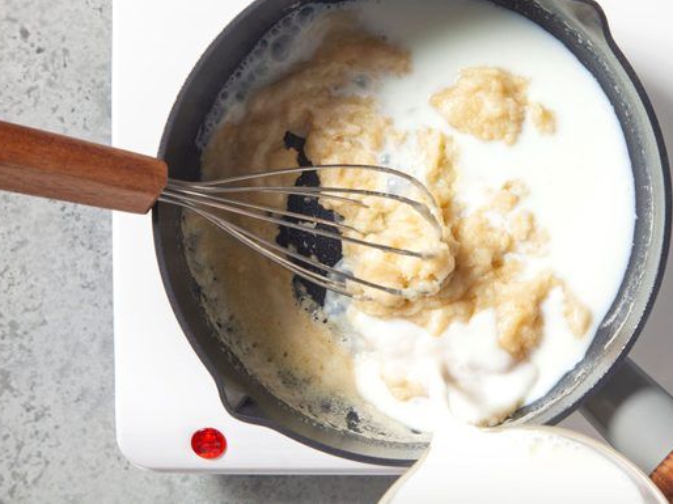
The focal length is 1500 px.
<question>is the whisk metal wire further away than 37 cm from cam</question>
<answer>Yes.</answer>
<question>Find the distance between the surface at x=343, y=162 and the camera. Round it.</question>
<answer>About 55 cm from the camera.</answer>
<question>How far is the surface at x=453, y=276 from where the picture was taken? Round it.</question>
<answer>Its depth is about 54 cm.</answer>
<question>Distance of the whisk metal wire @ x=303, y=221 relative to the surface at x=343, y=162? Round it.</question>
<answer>Around 3 cm.</answer>
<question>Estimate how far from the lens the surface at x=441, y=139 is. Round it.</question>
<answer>Maybe 54 cm.</answer>
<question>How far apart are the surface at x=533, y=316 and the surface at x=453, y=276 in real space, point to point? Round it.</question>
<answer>Around 3 cm, point to point.</answer>
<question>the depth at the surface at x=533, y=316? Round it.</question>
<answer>Its depth is about 53 cm.</answer>
